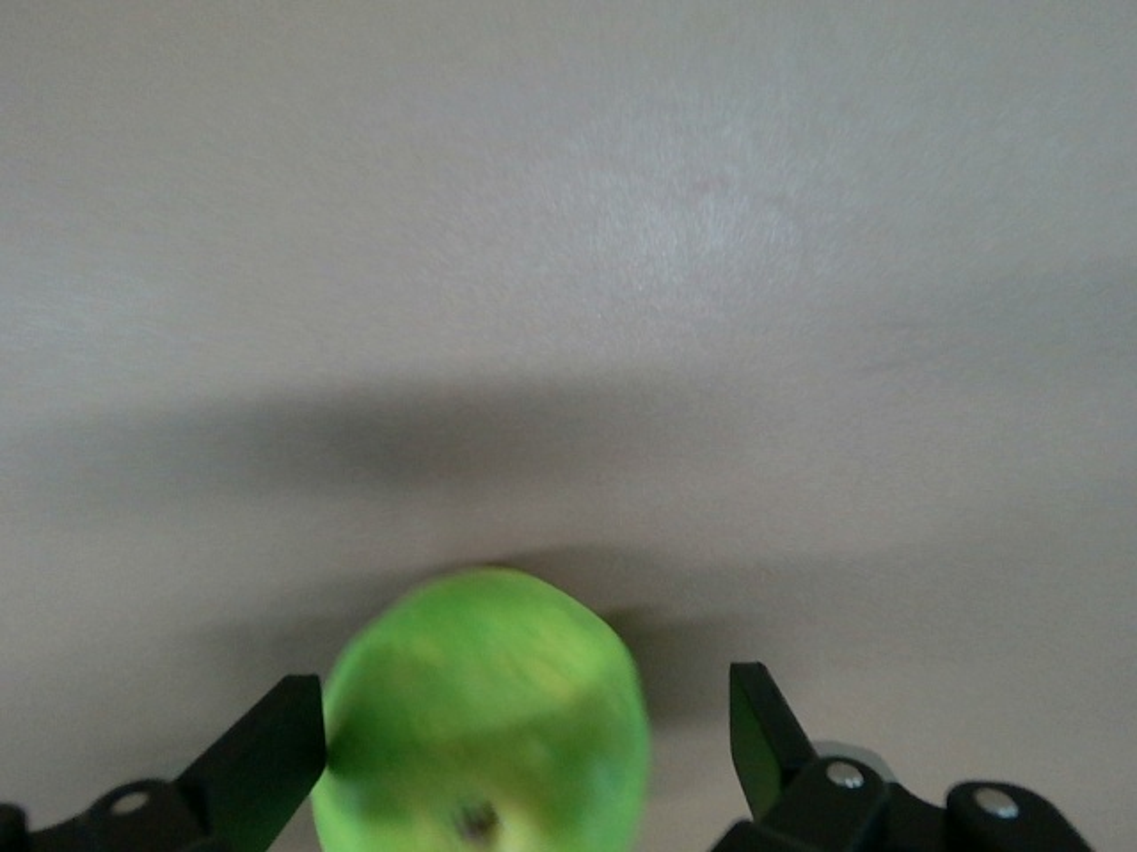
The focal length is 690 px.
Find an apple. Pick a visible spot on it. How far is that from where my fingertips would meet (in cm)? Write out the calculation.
Where the fingertips would meet: pixel (527, 678), depth ≈ 16.4 cm
Apple: pixel (487, 717), depth ≈ 13.6 cm
Forward = object depth - fingertip depth = 13.6 - 16.4 = -2.8 cm
Right of the fingertips ≈ -0.6 cm
Down from the fingertips ≈ -0.2 cm
Distance = √(forward² + right² + down²) = √((-2.8)² + (-0.6)² + (-0.2)²) = 2.9 cm
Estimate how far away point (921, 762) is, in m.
0.188
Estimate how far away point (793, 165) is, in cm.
16.1
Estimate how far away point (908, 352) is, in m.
0.169
